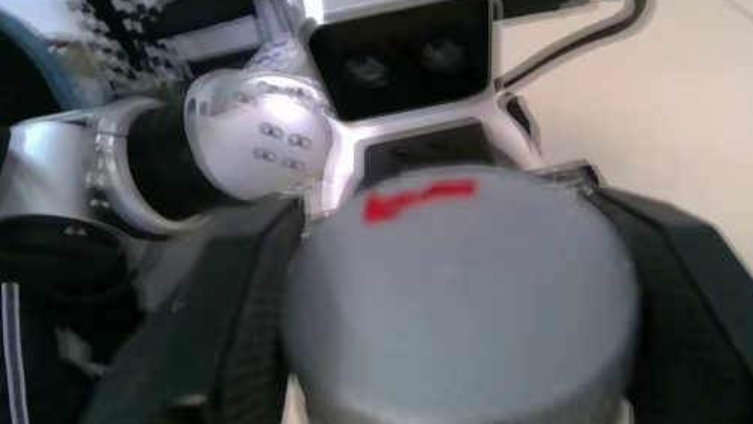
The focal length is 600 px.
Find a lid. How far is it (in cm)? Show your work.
Location: (460, 303)
Edges: (285, 322), (635, 322)
Span in pixels = 635 - 285 = 350 px
Real span ≈ 4.5 cm
Distance = focal length · real span / span in pixels = 600 · 4.5 / 350 = 7.7 cm
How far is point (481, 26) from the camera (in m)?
0.124
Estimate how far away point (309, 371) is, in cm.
7.4
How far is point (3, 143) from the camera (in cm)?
28.0
